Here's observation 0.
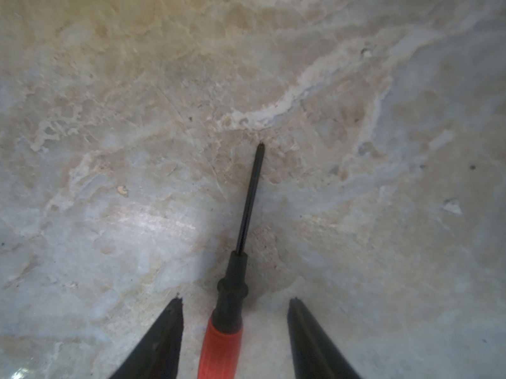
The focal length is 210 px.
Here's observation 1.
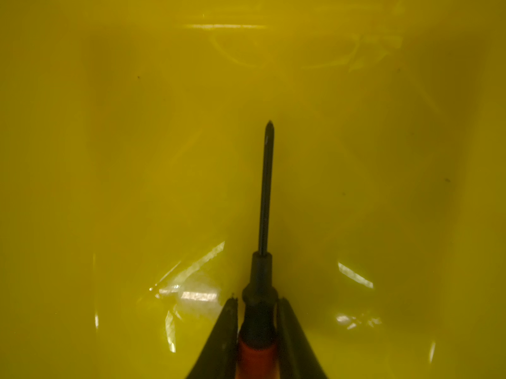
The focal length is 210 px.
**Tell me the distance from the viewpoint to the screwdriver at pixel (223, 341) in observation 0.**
The screwdriver at pixel (223, 341) in observation 0 sits about 100 mm away.

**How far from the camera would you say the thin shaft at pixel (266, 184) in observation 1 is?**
Roughly 87 mm from the viewpoint.

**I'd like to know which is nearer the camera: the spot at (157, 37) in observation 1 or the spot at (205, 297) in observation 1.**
Pretty sure it's the spot at (157, 37) in observation 1.

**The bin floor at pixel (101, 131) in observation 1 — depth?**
Somewhere near 91 mm.

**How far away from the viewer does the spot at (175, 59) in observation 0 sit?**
Roughly 88 mm.

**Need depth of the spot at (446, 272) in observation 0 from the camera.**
109 mm or so.

